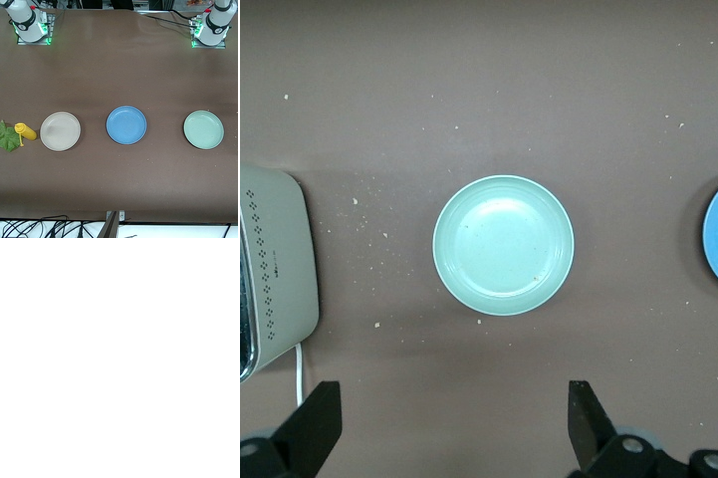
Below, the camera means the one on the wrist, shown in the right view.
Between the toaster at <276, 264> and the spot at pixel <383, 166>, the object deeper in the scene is the spot at pixel <383, 166>.
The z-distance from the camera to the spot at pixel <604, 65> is 55.0 cm.
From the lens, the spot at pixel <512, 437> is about 58.2 cm away.
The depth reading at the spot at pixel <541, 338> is 57.4 cm.
